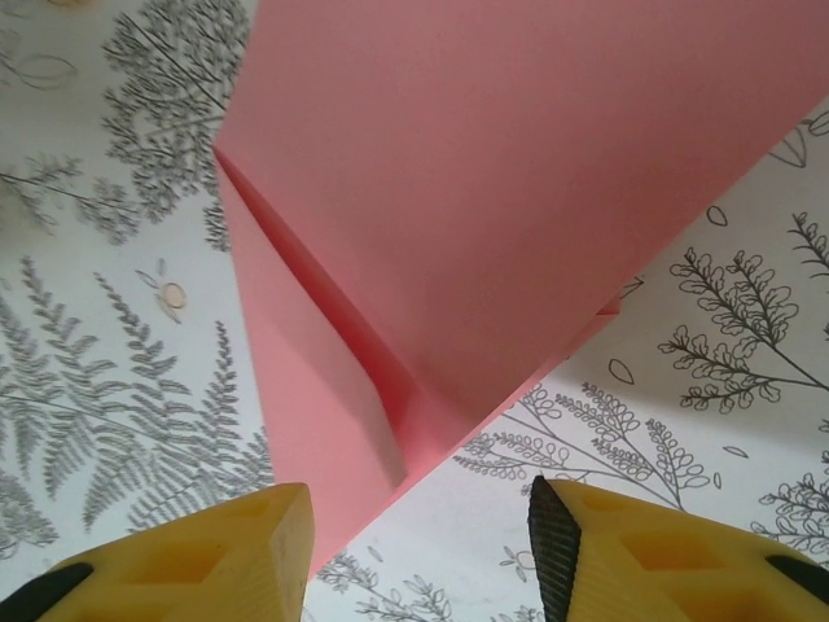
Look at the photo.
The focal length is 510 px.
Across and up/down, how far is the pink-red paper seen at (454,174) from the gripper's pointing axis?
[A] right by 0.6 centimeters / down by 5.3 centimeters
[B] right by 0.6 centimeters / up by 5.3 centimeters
B
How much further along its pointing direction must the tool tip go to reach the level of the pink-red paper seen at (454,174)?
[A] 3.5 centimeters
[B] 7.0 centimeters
A
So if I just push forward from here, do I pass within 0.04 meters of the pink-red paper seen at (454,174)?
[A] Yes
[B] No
B
